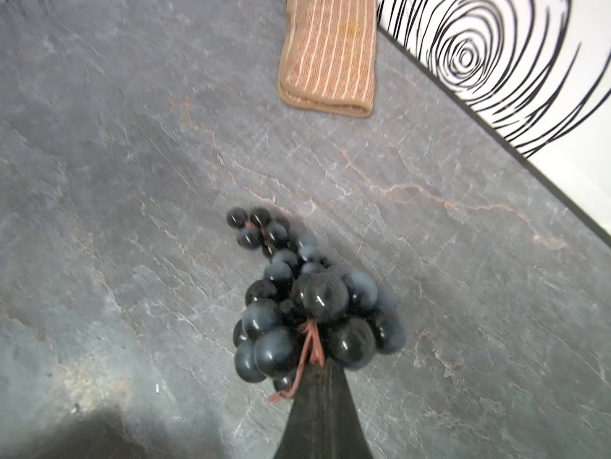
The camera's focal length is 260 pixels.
Comparing the surface at (x=536, y=217) with the reddish stem at (x=312, y=342), the object at greater depth is the surface at (x=536, y=217).
A string stretched from the surface at (x=198, y=23) to the reddish stem at (x=312, y=342) would measure 41.9 centimeters.
The surface at (x=55, y=339) appears at a camera distance of 20.3 centimeters.
